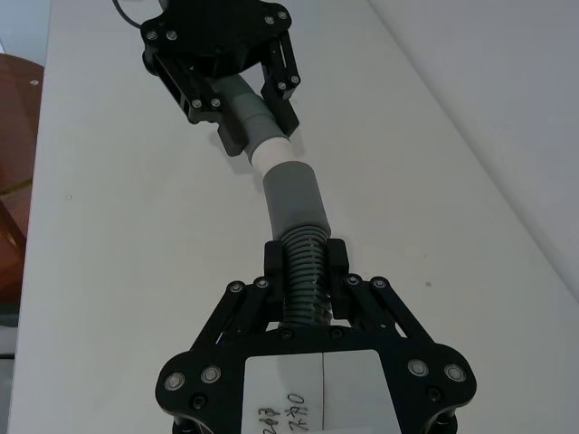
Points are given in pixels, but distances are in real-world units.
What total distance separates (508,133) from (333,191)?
8.96 inches

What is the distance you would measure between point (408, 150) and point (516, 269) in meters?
0.16

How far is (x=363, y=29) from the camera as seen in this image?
1.693ft

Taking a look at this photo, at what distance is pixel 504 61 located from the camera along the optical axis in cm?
38.8

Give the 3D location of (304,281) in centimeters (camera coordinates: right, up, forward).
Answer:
(0.6, -2.9, 16.0)

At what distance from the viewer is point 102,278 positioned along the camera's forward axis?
27.5 cm

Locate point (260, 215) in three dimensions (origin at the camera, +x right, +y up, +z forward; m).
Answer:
(-0.028, 0.001, 0.323)

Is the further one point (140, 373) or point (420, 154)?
point (420, 154)

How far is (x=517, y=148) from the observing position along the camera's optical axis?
0.40m

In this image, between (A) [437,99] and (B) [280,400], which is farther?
(A) [437,99]

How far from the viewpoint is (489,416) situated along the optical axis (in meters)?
0.26

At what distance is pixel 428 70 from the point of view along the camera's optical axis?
1.582ft

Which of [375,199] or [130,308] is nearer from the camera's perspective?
[130,308]

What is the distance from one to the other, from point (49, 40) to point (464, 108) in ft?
1.68

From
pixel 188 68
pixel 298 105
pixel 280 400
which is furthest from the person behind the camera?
pixel 298 105

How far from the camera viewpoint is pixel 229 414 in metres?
0.09

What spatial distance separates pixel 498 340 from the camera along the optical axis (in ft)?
0.95

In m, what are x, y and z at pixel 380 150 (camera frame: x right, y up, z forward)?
(0.097, 0.073, 0.387)

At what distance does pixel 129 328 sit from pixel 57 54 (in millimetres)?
342

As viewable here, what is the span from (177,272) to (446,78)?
1.361 feet

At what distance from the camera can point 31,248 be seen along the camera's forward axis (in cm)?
28.1

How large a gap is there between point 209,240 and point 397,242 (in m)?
0.17

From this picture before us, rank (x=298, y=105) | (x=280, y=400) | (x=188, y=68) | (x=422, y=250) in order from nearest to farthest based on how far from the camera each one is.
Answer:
1. (x=280, y=400)
2. (x=188, y=68)
3. (x=422, y=250)
4. (x=298, y=105)
